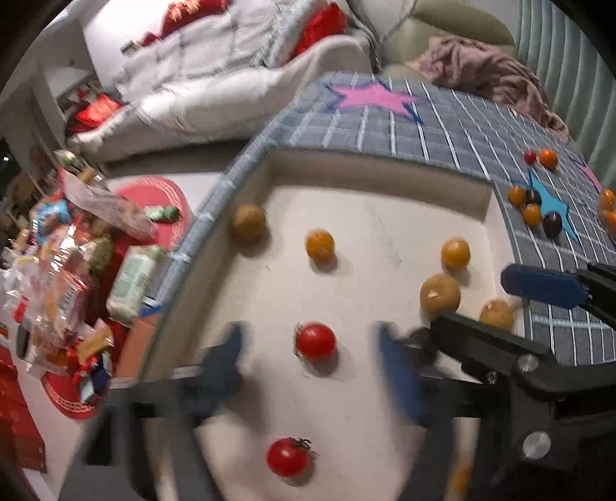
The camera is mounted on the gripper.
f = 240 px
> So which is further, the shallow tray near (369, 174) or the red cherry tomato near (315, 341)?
The shallow tray.
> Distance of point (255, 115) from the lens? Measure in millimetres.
874 millimetres.
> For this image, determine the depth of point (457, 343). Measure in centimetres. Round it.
8 centimetres.
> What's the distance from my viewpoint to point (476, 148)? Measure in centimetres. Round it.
24 centimetres.
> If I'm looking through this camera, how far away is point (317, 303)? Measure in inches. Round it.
6 inches.
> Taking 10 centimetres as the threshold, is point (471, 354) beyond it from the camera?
No.
